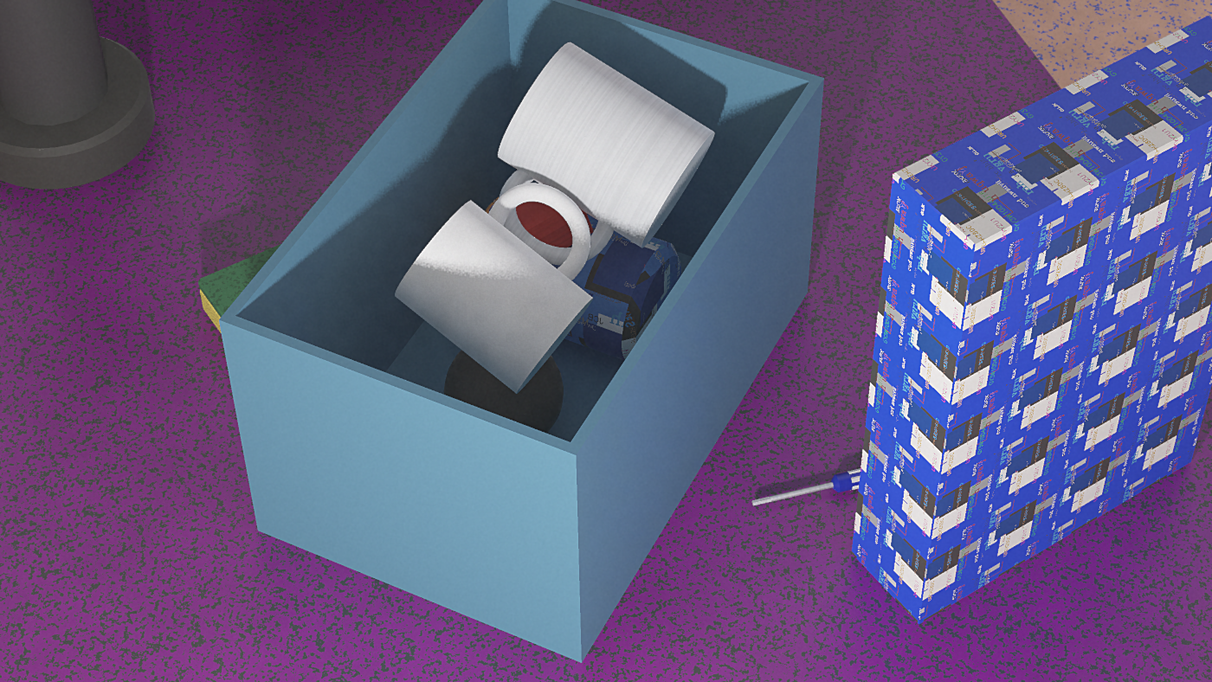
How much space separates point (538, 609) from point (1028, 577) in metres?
0.269

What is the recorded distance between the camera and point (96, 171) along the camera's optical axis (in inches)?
59.25

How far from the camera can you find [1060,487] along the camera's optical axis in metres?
1.273

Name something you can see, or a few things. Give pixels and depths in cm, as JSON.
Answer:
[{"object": "mug", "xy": [601, 150], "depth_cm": 129.1}]

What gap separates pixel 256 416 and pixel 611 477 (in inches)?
7.51

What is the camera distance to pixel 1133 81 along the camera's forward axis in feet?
3.743

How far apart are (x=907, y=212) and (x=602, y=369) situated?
33.6 cm

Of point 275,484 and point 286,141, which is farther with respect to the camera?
point 286,141

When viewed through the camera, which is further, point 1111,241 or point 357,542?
point 357,542

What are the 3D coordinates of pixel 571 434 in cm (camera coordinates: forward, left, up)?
(136.6, 1.9, -5.3)

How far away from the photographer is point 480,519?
1.214 m

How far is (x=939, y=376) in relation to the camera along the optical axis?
1.145 meters

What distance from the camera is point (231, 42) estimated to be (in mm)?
1604

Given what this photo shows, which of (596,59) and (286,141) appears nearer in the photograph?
(596,59)

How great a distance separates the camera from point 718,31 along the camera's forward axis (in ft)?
5.276

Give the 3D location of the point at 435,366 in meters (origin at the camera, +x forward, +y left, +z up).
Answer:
(1.402, 0.099, -0.015)

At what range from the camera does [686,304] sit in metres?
1.221

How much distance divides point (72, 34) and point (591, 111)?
363 mm
